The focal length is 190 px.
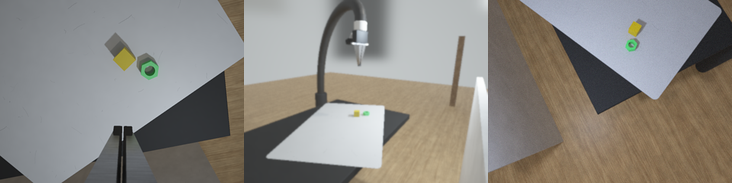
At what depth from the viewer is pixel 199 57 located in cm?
35.8

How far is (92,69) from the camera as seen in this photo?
378 millimetres

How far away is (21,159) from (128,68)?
13.85 inches

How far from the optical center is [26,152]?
0.46 metres

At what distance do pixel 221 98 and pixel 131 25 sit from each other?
0.775ft

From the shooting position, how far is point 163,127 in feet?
1.36

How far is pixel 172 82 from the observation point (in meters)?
0.38

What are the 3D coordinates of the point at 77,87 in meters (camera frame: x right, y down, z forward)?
(-0.093, -0.008, 0.394)

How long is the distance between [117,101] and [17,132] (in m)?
0.25

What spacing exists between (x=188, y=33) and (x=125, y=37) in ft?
0.39

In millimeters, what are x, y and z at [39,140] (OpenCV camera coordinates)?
(-195, 117, 445)

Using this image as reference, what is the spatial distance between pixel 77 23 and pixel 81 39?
3.0cm

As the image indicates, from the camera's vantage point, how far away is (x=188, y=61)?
36.1 centimetres

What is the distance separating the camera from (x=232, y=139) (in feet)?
3.58

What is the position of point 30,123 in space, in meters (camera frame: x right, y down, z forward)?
(-0.210, 0.074, 0.430)

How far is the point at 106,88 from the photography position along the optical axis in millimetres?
391

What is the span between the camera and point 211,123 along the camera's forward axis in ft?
1.32
